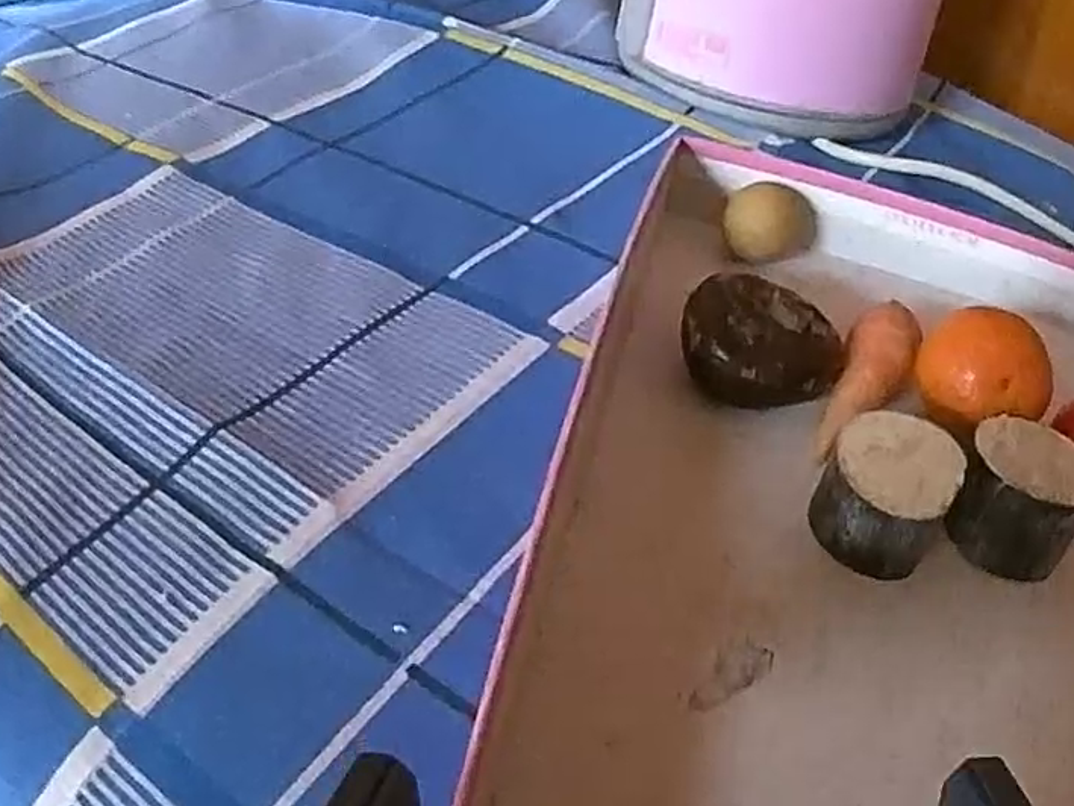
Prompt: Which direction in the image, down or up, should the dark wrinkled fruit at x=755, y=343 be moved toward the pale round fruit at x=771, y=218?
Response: Up

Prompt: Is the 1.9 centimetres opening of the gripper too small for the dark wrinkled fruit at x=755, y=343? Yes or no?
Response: Yes

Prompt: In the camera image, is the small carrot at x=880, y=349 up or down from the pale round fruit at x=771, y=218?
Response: Down

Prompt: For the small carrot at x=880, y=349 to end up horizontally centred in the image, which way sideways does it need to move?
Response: Left

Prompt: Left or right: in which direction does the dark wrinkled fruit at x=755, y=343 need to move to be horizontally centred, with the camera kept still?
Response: Left

